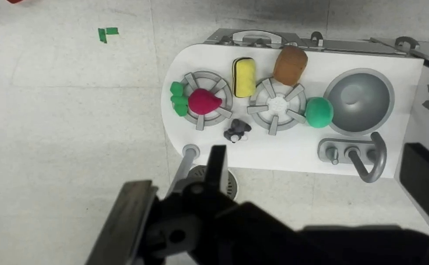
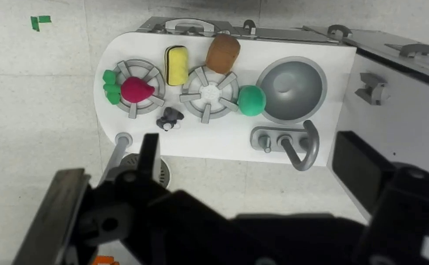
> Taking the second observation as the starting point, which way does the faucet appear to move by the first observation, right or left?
right
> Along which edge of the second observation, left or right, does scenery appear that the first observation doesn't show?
right
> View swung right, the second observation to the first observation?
no
